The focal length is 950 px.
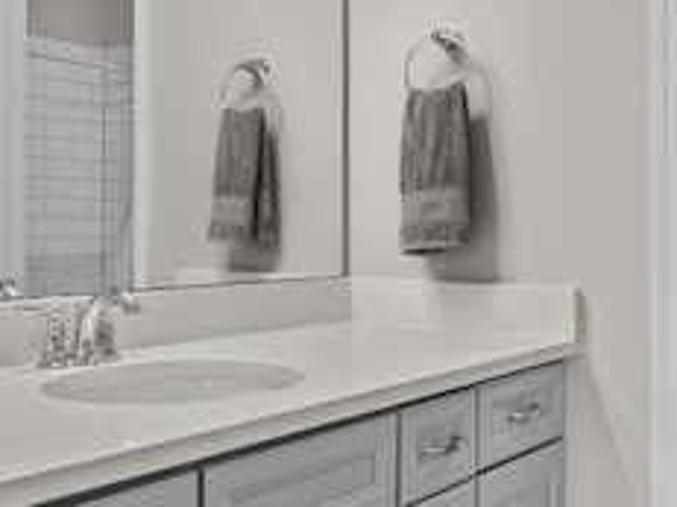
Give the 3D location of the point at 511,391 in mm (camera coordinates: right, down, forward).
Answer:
(292, 235, 1679)

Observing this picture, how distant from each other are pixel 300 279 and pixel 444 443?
0.71m

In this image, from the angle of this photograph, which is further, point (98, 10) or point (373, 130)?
point (373, 130)

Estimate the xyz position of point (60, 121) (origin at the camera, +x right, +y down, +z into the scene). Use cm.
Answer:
(-49, -23, 163)

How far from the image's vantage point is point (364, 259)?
2.22 m

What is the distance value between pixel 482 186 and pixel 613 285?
0.33 metres

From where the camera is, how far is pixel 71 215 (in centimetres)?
165

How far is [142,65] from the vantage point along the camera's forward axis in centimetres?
179

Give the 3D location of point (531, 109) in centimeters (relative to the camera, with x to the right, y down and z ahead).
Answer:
(38, -29, 193)

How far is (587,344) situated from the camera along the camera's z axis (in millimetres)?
1871

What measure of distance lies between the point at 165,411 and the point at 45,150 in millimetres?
659

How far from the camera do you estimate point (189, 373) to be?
1616mm

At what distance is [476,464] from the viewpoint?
1.58 m

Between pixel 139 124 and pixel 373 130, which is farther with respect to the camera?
pixel 373 130

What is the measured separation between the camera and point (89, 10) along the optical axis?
5.54ft

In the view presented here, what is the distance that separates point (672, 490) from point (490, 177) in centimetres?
68

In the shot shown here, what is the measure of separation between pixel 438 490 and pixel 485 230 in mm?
679

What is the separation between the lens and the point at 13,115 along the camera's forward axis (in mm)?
1542

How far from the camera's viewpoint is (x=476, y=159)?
2.00 metres

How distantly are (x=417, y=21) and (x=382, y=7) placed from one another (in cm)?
10
